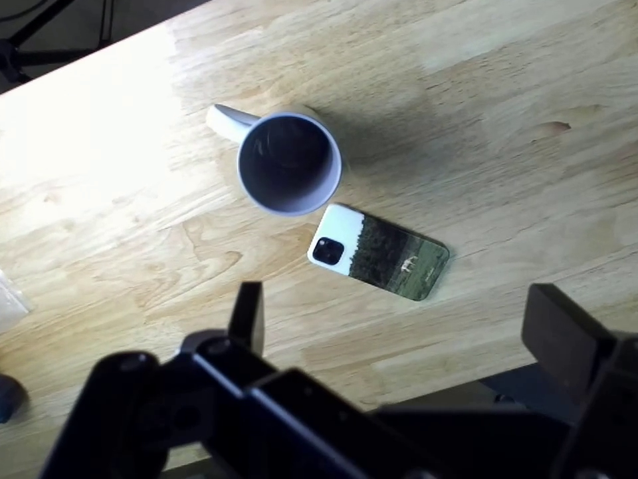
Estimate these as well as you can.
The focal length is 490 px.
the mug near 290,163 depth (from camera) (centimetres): 51.3
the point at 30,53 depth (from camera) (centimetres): 80.0
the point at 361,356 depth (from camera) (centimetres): 61.0
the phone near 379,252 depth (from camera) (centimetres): 54.8
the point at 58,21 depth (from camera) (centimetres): 109.7
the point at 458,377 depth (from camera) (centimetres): 62.5
